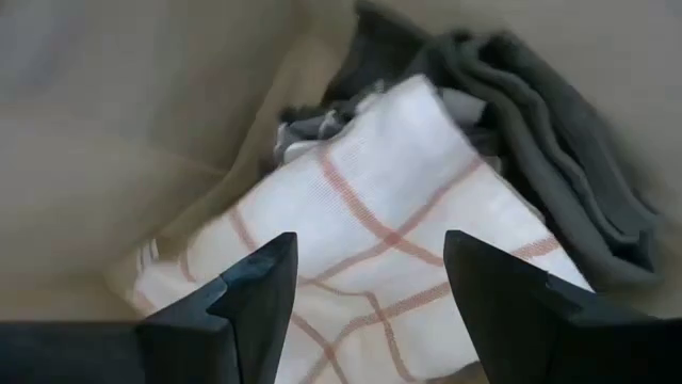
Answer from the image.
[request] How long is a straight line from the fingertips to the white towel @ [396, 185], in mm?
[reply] around 77 mm
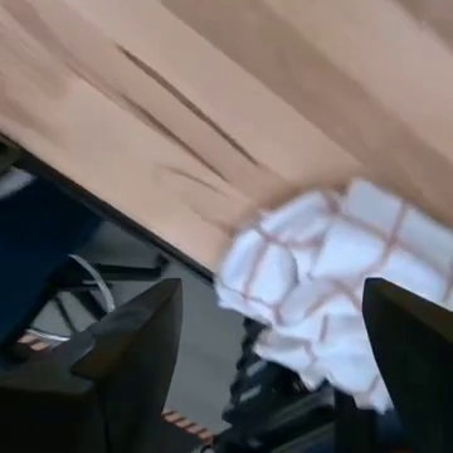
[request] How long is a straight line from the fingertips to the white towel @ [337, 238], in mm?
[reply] around 230 mm
